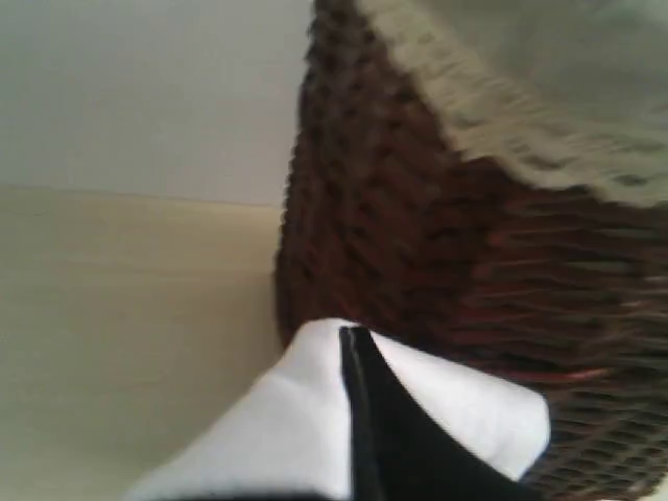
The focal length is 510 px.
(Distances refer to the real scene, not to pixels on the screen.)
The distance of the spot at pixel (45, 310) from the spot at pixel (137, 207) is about 143 mm.
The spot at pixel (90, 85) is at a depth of 454 mm.
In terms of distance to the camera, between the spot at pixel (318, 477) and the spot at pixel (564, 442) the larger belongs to the spot at pixel (564, 442).
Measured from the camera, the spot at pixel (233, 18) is 432 mm away.
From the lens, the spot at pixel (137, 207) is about 528 mm away.
